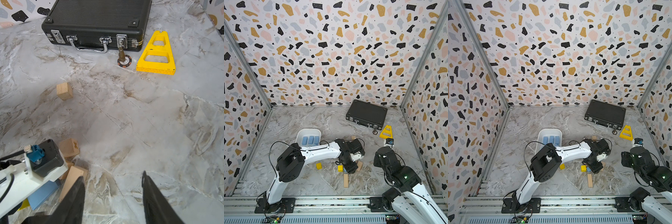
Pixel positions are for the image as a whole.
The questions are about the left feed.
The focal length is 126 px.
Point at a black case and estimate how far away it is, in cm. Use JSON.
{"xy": [92, 17], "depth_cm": 34.5}
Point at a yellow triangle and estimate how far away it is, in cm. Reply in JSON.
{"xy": [156, 56], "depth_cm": 34.3}
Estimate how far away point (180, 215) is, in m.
0.22
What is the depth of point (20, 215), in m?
0.26
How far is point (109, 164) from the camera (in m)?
0.27
